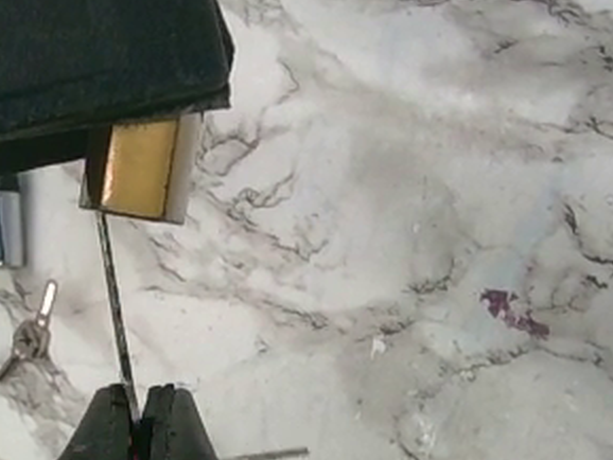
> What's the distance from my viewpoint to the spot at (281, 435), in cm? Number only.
32.7
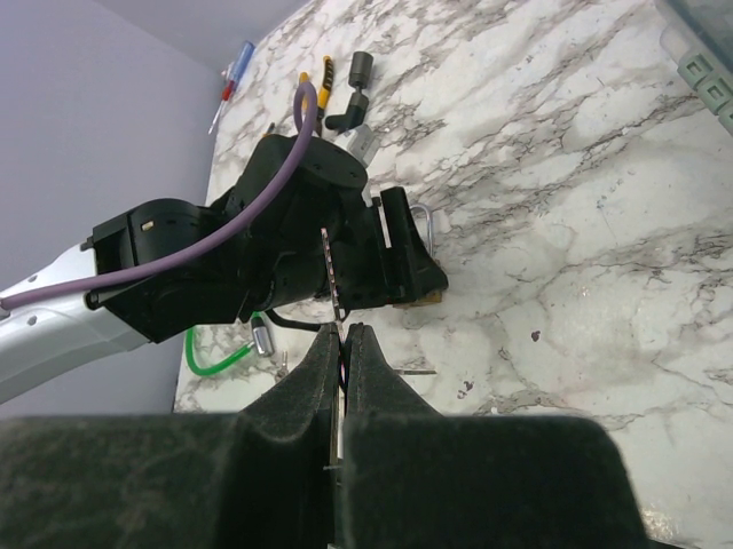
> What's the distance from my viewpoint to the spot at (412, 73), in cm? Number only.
55.5
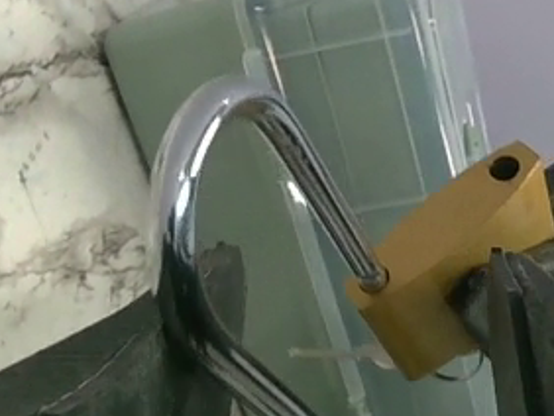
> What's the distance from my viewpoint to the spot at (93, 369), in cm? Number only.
9.4
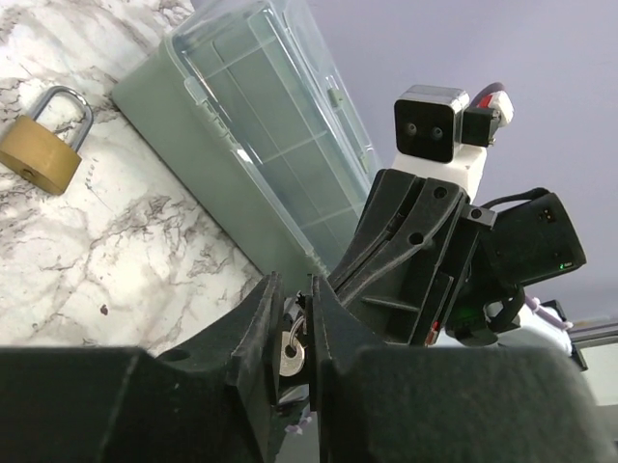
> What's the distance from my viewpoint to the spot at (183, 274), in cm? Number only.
45.4
